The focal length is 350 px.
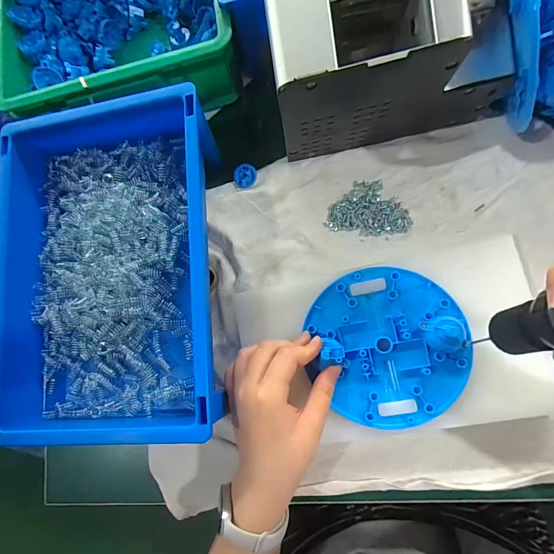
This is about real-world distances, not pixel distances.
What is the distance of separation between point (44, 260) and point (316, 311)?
0.282 metres

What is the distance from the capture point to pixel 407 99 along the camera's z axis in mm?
370

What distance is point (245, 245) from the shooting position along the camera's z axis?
367 millimetres

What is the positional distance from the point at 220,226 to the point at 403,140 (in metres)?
0.203

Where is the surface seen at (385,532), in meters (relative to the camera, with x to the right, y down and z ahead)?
(0.106, 0.252, 0.332)

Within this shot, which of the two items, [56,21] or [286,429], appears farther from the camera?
[56,21]

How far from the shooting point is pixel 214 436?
0.325 m

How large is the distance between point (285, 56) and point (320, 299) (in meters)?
0.187

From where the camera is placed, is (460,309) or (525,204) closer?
(460,309)

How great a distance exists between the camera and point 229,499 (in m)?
0.276

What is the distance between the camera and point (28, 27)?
1.355 feet

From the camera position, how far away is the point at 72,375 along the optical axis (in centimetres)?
31.8

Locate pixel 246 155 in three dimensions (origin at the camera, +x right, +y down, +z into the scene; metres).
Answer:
(-0.035, -0.130, 0.396)

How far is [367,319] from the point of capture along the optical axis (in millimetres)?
317

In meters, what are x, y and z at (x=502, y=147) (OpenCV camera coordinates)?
(0.212, -0.121, 0.372)

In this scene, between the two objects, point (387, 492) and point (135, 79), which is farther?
point (135, 79)

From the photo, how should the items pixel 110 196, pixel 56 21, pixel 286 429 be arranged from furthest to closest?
pixel 56 21
pixel 110 196
pixel 286 429

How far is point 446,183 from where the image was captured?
1.208ft

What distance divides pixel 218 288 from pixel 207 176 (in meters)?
0.119

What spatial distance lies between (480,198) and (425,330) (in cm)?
15.0

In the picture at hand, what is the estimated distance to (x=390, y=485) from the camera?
30.3 cm

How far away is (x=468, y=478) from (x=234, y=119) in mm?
426

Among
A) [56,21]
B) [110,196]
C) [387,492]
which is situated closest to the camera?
[387,492]
